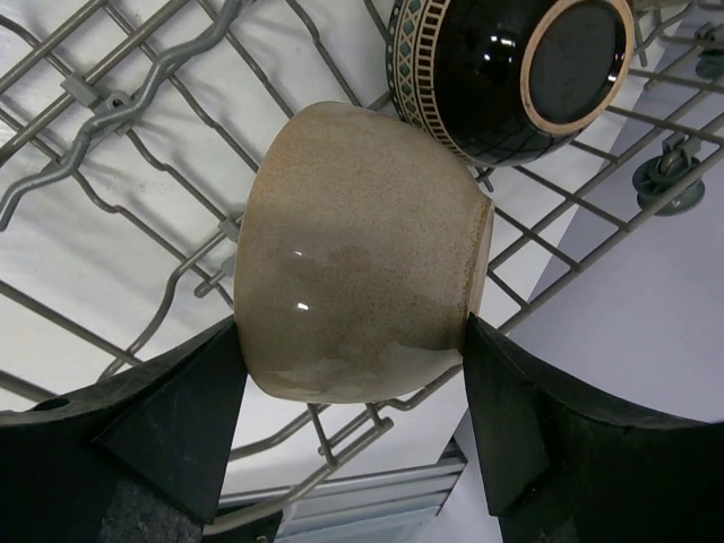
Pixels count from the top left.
Query: how wide the tan bowl at x=368, y=223 is, in mm? No need to be exact. Tell me briefly.
Result: Roughly 74 millimetres.
Query: Determine whether the black bowl at x=503, y=78 or the tan bowl at x=368, y=223 is closer to the camera. Tell me briefly.
Result: The tan bowl is nearer the lens.
